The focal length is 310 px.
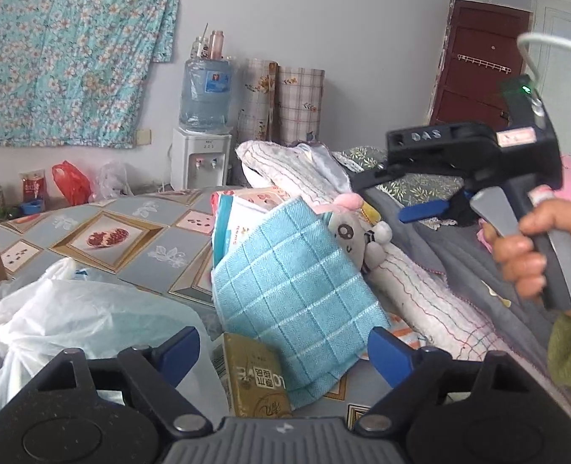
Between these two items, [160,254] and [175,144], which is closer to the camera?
[160,254]

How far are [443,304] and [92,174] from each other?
69.25 inches

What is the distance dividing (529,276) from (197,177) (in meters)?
1.600

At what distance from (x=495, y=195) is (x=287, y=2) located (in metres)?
1.836

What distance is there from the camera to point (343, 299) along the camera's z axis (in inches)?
10.50

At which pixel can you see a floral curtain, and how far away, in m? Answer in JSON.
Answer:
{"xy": [57, 54], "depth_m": 1.095}

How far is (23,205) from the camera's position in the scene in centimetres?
123.9

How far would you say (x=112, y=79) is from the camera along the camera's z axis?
4.370 ft

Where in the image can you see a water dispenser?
(201, 162)

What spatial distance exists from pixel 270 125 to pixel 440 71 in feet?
5.202

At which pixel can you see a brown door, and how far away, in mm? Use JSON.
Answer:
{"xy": [478, 67], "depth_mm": 1972}

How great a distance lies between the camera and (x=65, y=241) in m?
0.351

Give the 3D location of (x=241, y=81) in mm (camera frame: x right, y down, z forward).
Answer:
(-240, -832, 1597)

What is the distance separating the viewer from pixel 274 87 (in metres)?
1.665

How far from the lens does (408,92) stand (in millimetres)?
2123

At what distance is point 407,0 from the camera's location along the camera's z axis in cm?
176.3

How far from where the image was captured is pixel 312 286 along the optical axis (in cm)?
26.7

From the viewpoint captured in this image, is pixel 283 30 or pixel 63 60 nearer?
pixel 63 60

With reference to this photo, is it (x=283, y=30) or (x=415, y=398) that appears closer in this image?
(x=415, y=398)

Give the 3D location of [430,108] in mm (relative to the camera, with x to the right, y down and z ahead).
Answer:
(1196, -1045, 2304)
